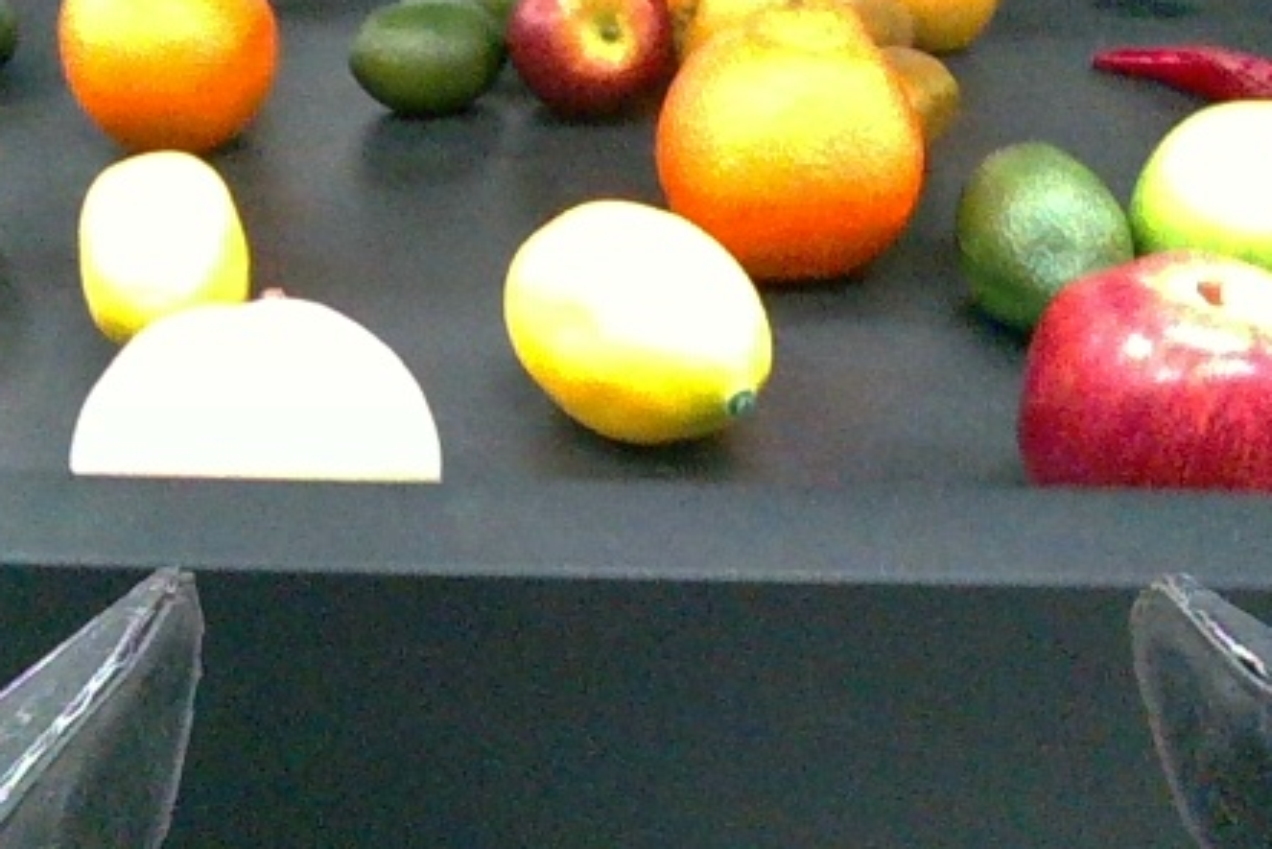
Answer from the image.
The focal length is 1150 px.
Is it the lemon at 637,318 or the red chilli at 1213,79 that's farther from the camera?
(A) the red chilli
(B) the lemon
(A) the red chilli
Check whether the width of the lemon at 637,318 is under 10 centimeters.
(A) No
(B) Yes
(B) Yes
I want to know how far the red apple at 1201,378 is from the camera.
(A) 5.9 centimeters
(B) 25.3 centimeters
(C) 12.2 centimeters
(B) 25.3 centimeters
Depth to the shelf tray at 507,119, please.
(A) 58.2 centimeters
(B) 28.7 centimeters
(A) 58.2 centimeters
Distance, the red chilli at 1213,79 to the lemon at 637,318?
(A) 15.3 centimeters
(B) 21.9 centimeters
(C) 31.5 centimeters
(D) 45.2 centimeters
(D) 45.2 centimeters
